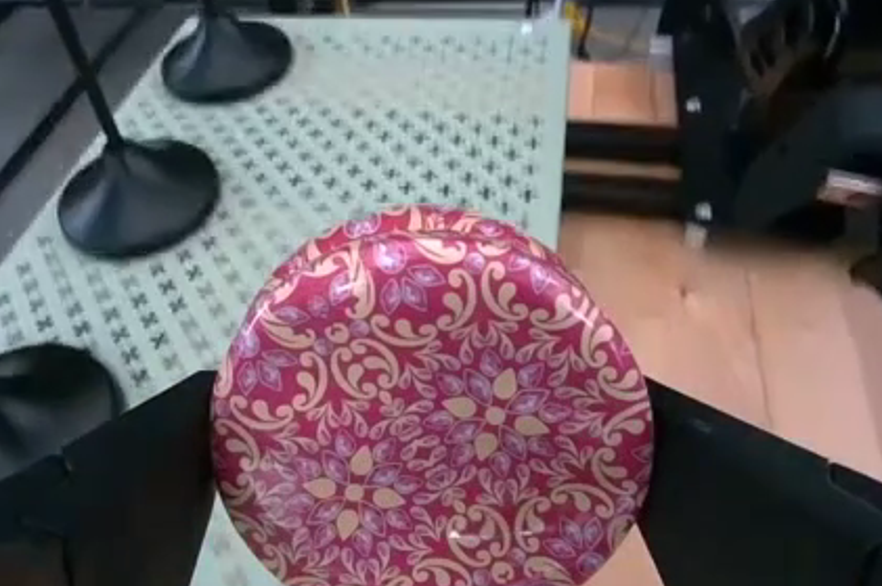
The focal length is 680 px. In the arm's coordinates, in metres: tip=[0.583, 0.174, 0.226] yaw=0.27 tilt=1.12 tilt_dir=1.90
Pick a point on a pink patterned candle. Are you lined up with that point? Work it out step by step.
Pink patterned candle: pixel (434, 415)
Where the gripper would land if lowered vertically: (417, 403)
Gap right in the image: about 0.003 m
Gap up in the image: about -0.013 m
Image right, in the arm's axes = (cos(yaw), sin(yaw)) = (cos(0.27), sin(0.27)) = (0.964, 0.267)
Image up, in the arm's axes = (-sin(yaw), cos(yaw)) = (-0.267, 0.964)
Move = gap right * image right + gap up * image up = 0.003 * (0.964, 0.267) + (-0.013) * (-0.267, 0.964) = (0.006, -0.012) m
New position = tip + move = (0.583, 0.174) + (0.006, -0.012) = (0.589, 0.162) m
Distance to move = sqrt(0.006^2 + (-0.012)^2) = 0.013 m
Lined up (within 0.02 m)? 0.013 < 0.02, so yes
